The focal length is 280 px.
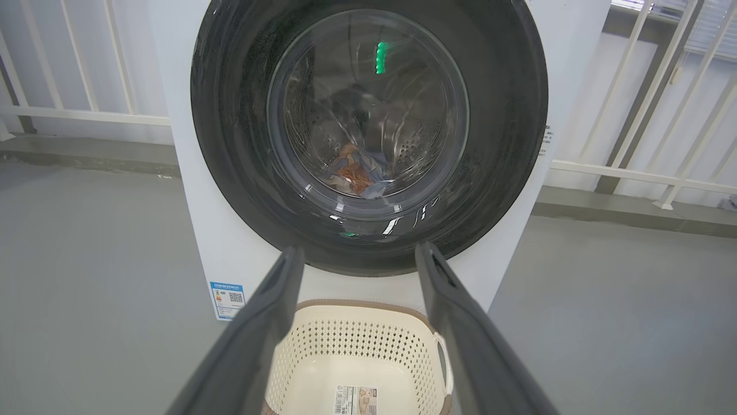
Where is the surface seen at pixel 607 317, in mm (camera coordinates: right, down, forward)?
(671, 323, 755)

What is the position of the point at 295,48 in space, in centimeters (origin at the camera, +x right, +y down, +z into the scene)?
(-9.8, -20.9, 37.6)

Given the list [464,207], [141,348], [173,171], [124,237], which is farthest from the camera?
[173,171]

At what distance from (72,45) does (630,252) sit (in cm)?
235.8

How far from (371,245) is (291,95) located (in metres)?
0.268

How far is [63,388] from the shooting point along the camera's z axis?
1.509ft

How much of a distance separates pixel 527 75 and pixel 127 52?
54.00 inches

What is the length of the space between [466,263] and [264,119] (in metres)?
0.431

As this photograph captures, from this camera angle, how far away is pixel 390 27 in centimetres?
36.7

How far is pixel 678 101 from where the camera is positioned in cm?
117.0

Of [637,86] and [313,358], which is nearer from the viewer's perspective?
[313,358]

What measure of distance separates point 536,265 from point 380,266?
0.746 metres

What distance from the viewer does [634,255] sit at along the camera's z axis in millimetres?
1074

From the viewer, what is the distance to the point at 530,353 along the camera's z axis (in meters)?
0.632

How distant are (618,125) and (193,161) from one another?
65.72 inches

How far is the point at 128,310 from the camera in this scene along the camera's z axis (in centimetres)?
62.2

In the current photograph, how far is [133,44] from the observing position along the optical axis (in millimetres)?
1013

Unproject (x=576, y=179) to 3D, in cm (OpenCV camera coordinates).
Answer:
(111.1, -11.9, 145.9)

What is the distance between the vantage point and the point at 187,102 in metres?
0.399

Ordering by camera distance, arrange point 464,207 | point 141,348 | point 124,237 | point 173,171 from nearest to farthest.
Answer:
point 464,207, point 141,348, point 124,237, point 173,171

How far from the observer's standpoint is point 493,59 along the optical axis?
13.64 inches

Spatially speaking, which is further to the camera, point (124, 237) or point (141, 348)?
point (124, 237)

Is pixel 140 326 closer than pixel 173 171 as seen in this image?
Yes
